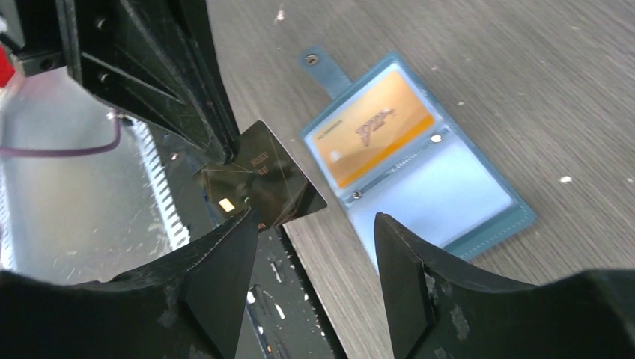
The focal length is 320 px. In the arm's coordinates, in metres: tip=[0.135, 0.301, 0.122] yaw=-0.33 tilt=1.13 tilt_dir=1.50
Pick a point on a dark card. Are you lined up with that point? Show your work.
Dark card: pixel (262, 176)
Spot straight below the gripper: (384, 226)
Gap right in the picture ≈ -0.029 m
Gap up in the picture ≈ 0.022 m
Picture right, in the arm's axes = (cos(yaw), sin(yaw)) = (cos(-0.33), sin(-0.33)) = (0.946, -0.324)
Picture up, in the arm's axes = (-sin(yaw), cos(yaw)) = (0.324, 0.946)
Move = gap right × picture right + gap up × picture up = -0.029 × (0.946, -0.324) + 0.022 × (0.324, 0.946) = (-0.020, 0.030) m
New position = tip + move = (0.135, 0.301) + (-0.020, 0.030) = (0.115, 0.331) m
Length of the move = √((-0.020)² + 0.030²) = 0.036 m
Lined up (within 0.02 m)? 0.036 ≥ 0.02, so no
